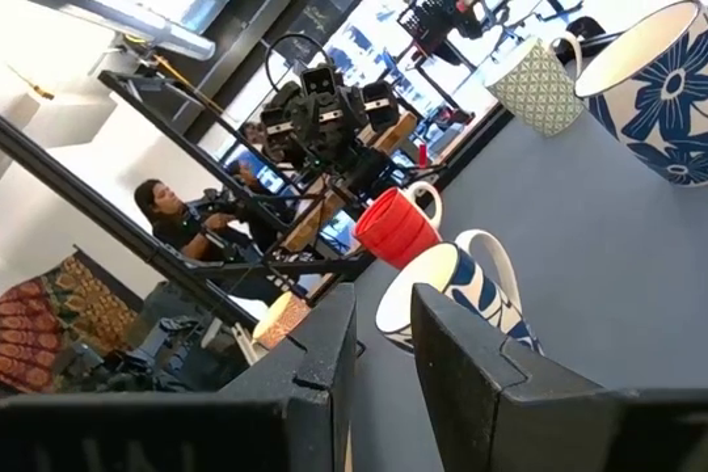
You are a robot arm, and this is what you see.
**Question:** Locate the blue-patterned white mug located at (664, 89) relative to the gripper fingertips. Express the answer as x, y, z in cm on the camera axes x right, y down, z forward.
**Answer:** (18.9, -11.3, 16.1)

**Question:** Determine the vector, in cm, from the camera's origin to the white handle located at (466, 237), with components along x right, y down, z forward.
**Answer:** (8.1, 0.1, 30.7)

